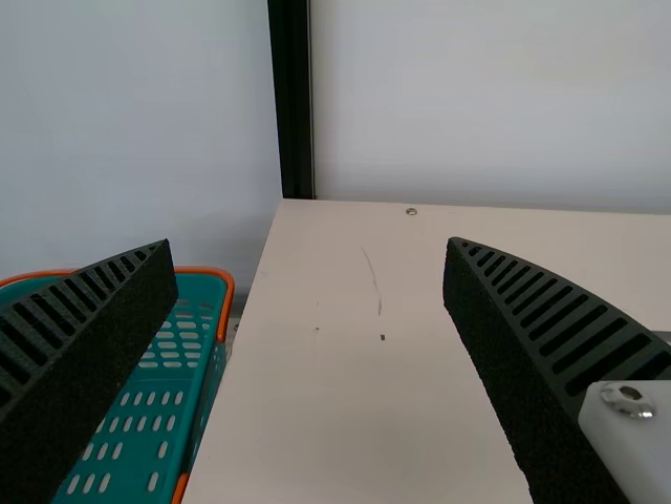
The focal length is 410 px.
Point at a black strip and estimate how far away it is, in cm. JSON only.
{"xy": [297, 63], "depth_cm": 44.9}
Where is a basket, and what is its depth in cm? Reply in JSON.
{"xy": [141, 450], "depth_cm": 49.2}
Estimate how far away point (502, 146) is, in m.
0.53
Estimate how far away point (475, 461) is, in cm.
27.9
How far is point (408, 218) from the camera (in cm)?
49.8
